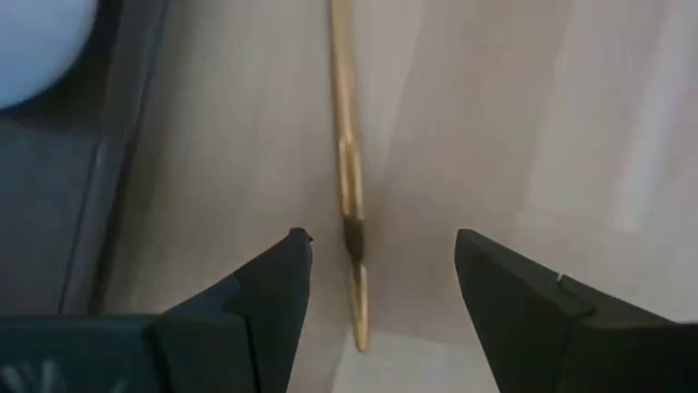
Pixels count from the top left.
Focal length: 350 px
| TCP approach distance the slim golden utensil at pixel (347, 176) | 0.7 inches |
| the slim golden utensil at pixel (347, 176) side relative to gripper (left/right) | Left |
